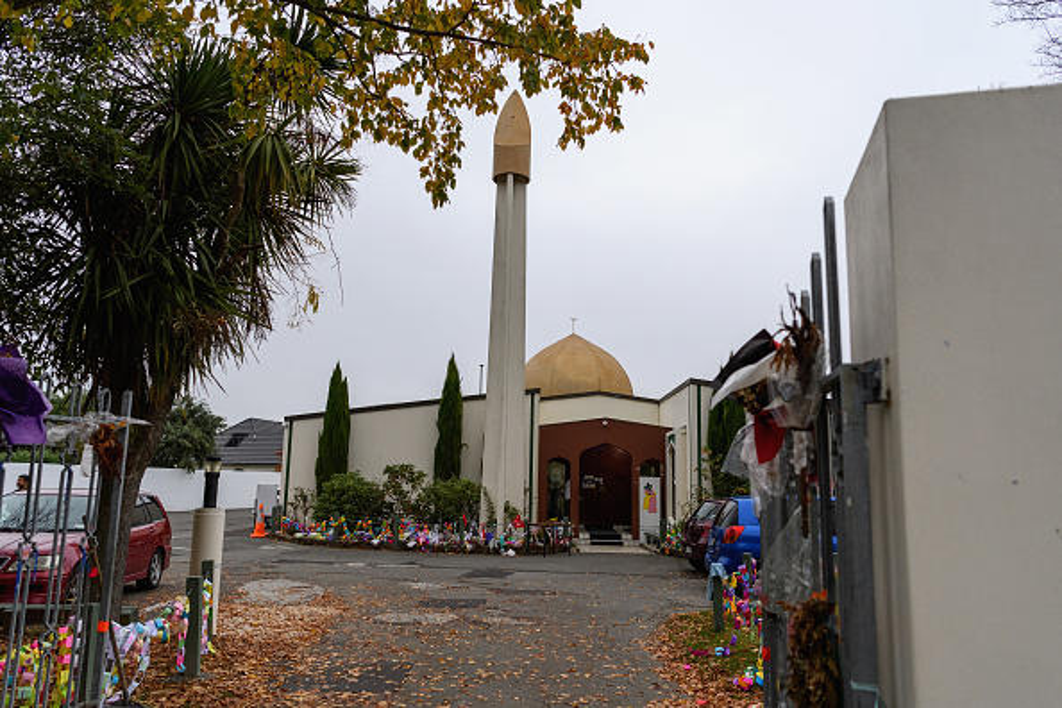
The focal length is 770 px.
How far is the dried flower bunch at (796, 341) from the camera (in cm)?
289.8
